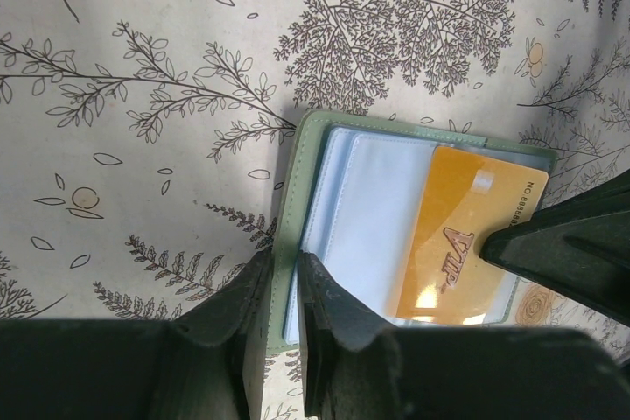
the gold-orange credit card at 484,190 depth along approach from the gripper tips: 0.038 m
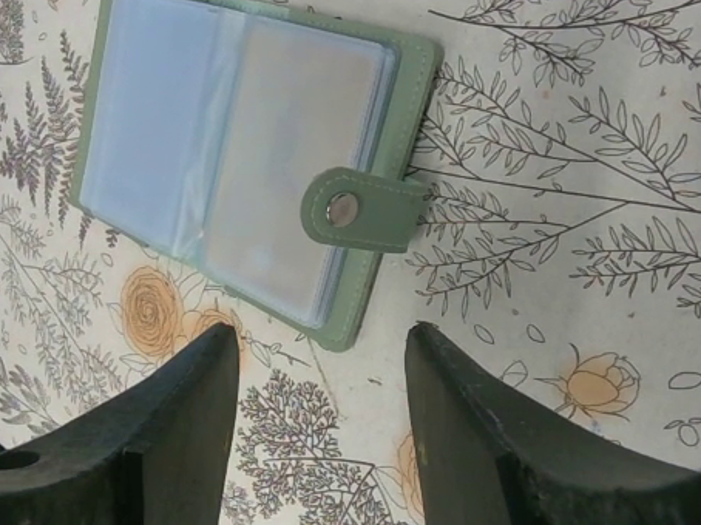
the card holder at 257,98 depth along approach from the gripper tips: 0.106 m
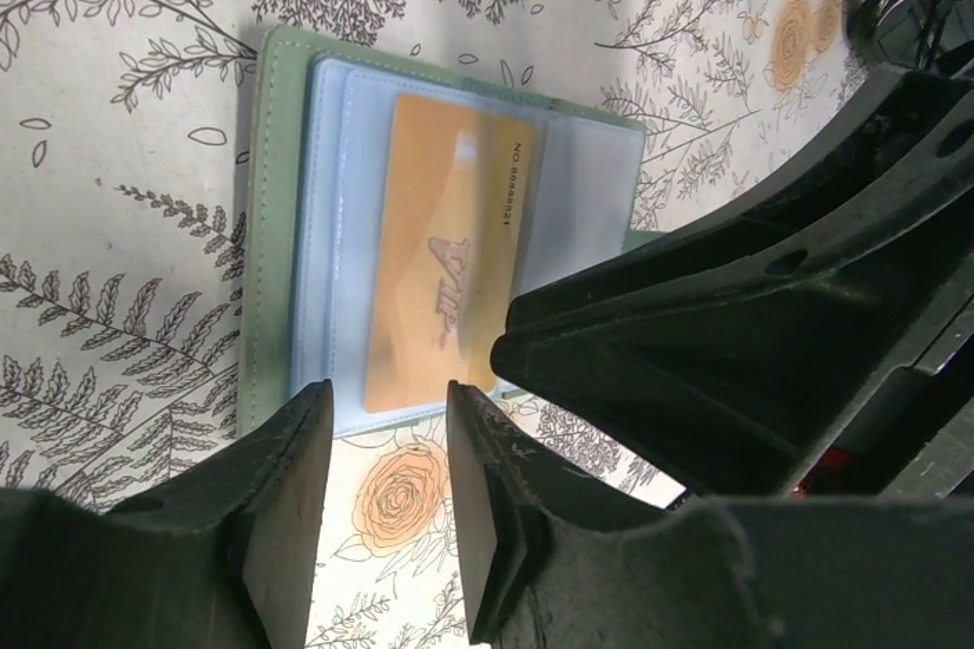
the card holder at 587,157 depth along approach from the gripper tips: 0.093 m
